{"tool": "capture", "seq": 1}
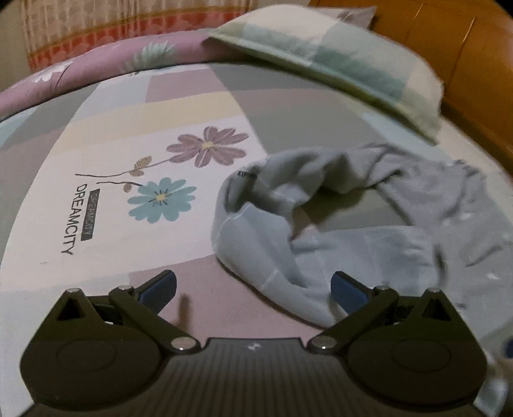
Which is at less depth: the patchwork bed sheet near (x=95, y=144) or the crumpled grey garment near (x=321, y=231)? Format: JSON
{"answer": "crumpled grey garment"}
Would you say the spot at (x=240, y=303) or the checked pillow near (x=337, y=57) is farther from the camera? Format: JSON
{"answer": "checked pillow near (x=337, y=57)"}
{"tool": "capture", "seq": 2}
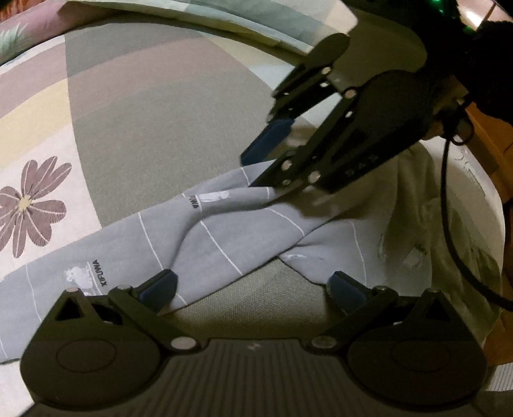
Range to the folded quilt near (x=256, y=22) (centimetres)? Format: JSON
{"answer_cm": 30.0}
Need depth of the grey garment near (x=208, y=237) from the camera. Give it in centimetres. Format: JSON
{"answer_cm": 15.7}
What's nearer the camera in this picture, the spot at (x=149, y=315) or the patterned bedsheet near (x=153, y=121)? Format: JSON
{"answer": "spot at (x=149, y=315)"}
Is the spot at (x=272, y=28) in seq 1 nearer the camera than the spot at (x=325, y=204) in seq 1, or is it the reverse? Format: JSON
{"answer": "spot at (x=325, y=204) in seq 1"}
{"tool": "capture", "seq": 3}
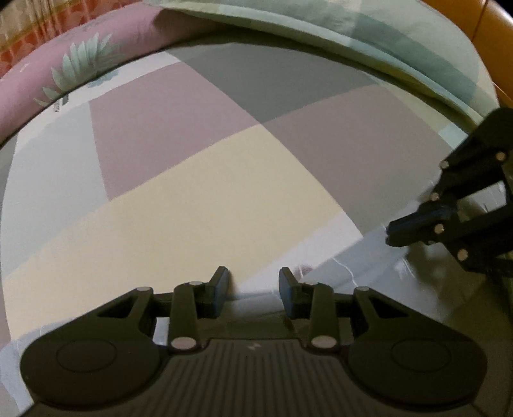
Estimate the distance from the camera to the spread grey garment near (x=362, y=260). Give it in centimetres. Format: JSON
{"answer_cm": 16.4}
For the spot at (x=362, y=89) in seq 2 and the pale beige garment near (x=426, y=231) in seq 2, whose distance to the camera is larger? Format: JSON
{"answer": "pale beige garment near (x=426, y=231) in seq 2"}
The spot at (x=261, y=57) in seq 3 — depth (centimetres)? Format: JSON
{"answer_cm": 32.7}
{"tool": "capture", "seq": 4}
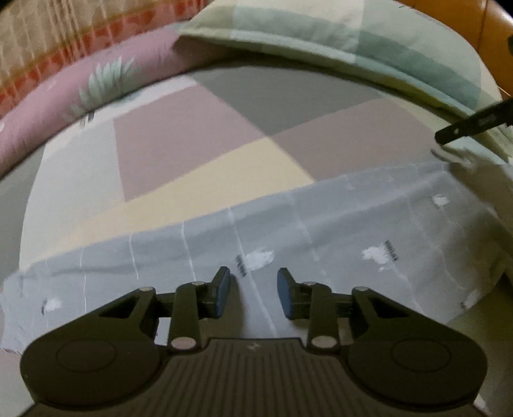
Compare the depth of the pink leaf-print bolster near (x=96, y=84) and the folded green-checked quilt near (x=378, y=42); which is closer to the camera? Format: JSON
{"answer": "folded green-checked quilt"}
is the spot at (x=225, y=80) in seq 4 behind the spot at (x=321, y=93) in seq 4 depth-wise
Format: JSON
{"answer": true}
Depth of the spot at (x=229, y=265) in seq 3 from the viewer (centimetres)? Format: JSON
{"answer_cm": 16.5}
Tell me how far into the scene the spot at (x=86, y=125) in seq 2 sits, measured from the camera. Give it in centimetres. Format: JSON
{"answer_cm": 19.1}
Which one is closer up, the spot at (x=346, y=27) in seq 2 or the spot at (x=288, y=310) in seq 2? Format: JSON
{"answer": "spot at (x=288, y=310) in seq 2"}
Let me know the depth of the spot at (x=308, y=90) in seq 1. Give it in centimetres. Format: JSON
{"answer_cm": 48.6}
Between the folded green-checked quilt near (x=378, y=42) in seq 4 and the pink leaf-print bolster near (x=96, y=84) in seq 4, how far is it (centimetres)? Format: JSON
{"answer_cm": 53.9}
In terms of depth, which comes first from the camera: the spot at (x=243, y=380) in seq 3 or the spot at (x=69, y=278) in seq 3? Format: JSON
{"answer": "spot at (x=243, y=380) in seq 3"}
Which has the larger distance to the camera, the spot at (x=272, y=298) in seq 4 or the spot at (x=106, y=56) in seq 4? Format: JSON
{"answer": "spot at (x=106, y=56) in seq 4"}
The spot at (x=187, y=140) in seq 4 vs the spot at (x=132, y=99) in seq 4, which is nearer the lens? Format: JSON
{"answer": "spot at (x=187, y=140) in seq 4"}
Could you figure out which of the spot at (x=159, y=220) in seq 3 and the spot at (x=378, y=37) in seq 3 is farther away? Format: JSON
{"answer": "spot at (x=378, y=37) in seq 3"}
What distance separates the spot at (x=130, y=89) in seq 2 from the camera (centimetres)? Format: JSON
{"answer_cm": 22.7}
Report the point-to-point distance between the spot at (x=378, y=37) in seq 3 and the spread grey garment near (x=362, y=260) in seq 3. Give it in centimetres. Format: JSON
{"answer_cm": 35.5}
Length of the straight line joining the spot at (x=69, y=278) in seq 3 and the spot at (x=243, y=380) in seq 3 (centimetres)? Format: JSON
{"answer_cm": 18.3}
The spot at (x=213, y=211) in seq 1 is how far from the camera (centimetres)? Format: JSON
{"answer_cm": 22.8}
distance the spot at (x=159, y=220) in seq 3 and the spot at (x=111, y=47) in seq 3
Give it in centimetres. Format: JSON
{"answer_cm": 38.8}
